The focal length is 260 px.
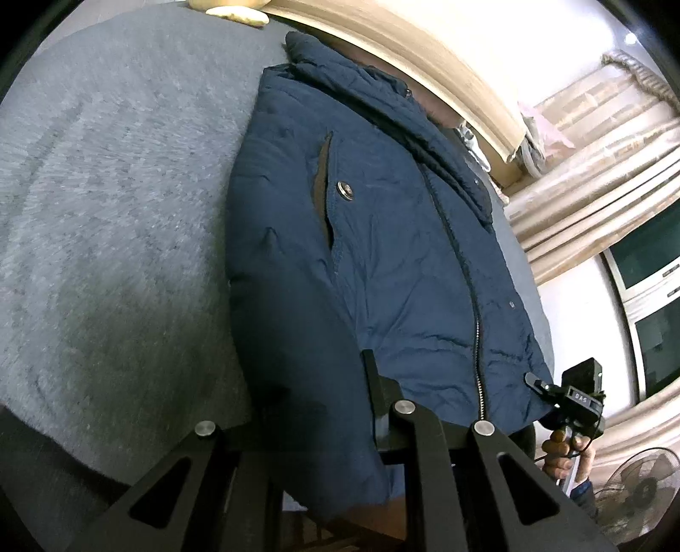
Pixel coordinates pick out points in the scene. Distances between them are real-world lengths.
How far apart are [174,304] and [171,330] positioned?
0.038 feet

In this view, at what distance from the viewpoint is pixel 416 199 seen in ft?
0.829

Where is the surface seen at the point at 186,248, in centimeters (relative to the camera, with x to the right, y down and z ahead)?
(-7.3, -2.0, 10.8)

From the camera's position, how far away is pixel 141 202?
95 mm

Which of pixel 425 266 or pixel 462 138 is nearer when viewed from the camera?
pixel 425 266

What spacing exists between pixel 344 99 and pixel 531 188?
167.0cm

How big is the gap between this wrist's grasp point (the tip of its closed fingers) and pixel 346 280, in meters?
0.041

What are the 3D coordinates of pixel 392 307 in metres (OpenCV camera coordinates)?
(0.033, 0.011, 0.164)

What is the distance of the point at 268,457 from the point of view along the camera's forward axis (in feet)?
0.189

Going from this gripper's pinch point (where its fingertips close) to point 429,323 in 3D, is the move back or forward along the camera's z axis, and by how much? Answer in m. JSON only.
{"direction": "forward", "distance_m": 0.049}

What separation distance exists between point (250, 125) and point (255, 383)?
0.564 ft

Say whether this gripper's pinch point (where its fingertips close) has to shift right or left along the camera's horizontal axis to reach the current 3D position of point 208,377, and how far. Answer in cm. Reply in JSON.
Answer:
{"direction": "left", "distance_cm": 5.5}

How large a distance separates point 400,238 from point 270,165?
0.114 metres

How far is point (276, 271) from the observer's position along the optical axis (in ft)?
0.319

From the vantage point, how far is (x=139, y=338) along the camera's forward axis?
8.1 cm

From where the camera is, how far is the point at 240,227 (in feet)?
0.362

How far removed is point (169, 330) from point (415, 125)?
1.179 feet

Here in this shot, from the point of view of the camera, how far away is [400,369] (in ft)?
0.489

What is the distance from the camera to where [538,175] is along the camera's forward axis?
3.941 feet

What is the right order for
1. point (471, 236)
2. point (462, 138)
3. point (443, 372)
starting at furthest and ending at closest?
1. point (462, 138)
2. point (471, 236)
3. point (443, 372)

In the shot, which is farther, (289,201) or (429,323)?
(429,323)

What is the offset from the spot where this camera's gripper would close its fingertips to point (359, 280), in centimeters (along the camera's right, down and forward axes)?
(1.1, -4.0, 2.1)

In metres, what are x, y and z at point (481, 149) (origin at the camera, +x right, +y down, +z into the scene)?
(0.856, -0.847, 1.236)

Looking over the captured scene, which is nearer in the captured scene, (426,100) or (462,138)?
(426,100)

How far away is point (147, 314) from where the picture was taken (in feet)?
0.283

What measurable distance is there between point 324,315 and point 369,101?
0.293 m

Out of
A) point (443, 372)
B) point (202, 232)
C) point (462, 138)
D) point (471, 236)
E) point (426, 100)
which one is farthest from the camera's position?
point (462, 138)
